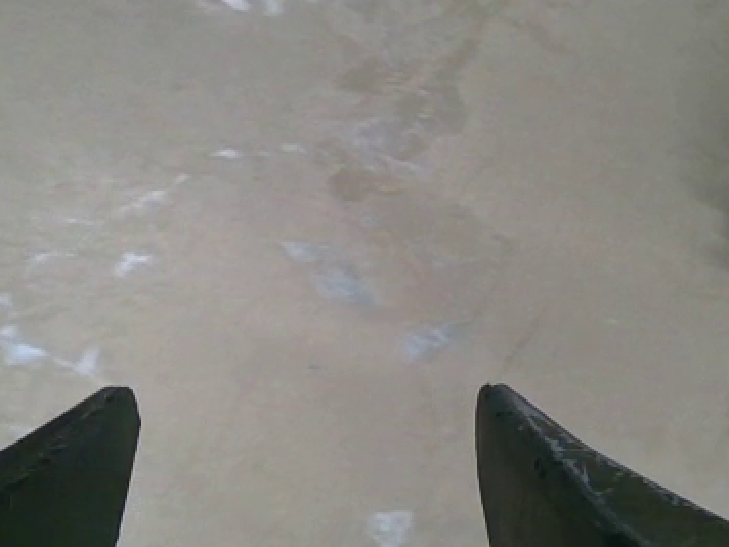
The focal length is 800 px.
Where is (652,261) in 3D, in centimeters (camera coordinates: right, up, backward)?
(10.8, 0.5, -30.0)

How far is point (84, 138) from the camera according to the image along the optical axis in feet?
0.901

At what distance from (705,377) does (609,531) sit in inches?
9.72

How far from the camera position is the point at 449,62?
288 mm

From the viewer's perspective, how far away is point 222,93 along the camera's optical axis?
279 mm

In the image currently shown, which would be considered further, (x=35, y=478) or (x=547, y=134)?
(x=547, y=134)

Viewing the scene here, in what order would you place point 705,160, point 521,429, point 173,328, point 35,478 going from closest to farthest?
1. point 35,478
2. point 521,429
3. point 173,328
4. point 705,160

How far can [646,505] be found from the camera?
0.292ft

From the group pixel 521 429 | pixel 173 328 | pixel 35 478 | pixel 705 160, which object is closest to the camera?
pixel 35 478

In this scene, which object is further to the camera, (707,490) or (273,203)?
(707,490)

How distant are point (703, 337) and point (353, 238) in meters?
0.138

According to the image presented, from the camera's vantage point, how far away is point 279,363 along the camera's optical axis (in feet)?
0.936

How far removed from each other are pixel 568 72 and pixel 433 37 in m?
0.052

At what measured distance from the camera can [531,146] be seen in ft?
0.961

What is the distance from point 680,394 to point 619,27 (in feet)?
0.457

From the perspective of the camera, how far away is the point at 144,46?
27.6 centimetres

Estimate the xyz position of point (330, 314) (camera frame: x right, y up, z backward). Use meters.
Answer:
(-0.012, -0.015, -0.287)

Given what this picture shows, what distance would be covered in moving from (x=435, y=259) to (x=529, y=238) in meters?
0.036

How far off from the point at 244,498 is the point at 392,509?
2.12 inches

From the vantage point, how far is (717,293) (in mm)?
303

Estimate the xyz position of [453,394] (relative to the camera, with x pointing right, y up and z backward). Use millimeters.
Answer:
(33, -44, -293)

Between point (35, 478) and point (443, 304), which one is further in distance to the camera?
point (443, 304)

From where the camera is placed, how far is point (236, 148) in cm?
28.1
